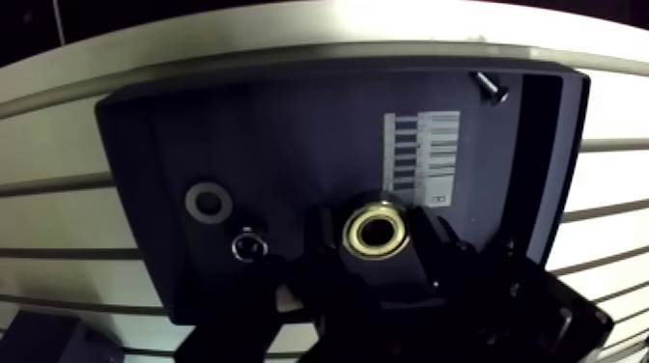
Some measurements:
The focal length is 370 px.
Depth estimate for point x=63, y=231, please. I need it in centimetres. Along the camera's viewing axis, point x=63, y=231 is 19.1 cm out.
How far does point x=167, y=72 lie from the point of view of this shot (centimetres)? The z-distance from the camera to point x=167, y=72 is 15.3 cm.
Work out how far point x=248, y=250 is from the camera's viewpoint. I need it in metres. From where the picture was taken, point x=248, y=250 is about 0.180 m away.
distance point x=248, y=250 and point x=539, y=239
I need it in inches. The distance from point x=248, y=250 to point x=539, y=239 is 6.0 in.
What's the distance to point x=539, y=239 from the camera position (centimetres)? From the lens, point x=539, y=239 is about 16.6 cm away.
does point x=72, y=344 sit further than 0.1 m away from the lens Yes
